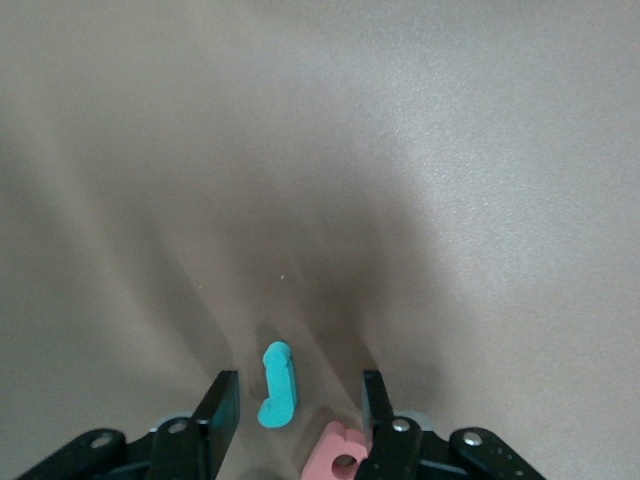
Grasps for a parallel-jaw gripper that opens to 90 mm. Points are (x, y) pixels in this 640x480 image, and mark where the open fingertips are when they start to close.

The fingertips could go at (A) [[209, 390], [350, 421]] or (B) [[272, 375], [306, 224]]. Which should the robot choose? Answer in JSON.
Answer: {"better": "A", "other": "finger_hits_object"}

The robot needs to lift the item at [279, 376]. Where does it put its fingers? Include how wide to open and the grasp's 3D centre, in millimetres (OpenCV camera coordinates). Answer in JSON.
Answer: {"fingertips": [[273, 435], [281, 328]], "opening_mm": 48, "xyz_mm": [-19, 57, 157]}

